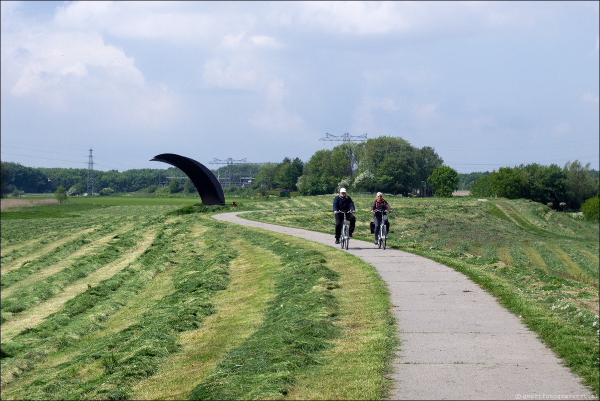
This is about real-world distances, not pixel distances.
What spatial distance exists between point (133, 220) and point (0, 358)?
30.5 meters

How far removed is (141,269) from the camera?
21203 millimetres

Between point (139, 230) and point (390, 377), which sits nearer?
point (390, 377)

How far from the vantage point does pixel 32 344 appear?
13656 mm

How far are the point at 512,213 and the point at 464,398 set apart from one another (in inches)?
2696

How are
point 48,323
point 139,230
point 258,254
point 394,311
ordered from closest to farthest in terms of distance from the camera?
point 394,311 < point 48,323 < point 258,254 < point 139,230

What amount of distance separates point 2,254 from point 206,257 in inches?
596

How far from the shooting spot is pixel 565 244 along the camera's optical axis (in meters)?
44.5

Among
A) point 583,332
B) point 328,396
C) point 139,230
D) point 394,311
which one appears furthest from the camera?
point 139,230

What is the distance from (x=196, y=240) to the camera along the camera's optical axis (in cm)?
2650

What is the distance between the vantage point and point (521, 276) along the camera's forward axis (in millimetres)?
13141

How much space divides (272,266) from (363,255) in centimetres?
288

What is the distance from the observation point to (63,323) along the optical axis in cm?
1495

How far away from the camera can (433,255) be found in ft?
55.2

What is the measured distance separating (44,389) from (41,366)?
3040 millimetres

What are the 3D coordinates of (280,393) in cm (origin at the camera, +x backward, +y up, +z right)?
(-595, -214, -21)

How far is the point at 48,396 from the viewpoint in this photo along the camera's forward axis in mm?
9133

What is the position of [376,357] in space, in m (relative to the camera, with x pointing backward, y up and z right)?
(-6.82, -2.00, 0.97)

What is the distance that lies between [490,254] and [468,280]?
24.0 meters

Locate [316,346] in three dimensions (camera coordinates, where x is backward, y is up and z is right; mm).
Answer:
(-7531, -2059, 229)

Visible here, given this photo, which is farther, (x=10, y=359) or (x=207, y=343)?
(x=10, y=359)

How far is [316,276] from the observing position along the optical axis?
512 inches
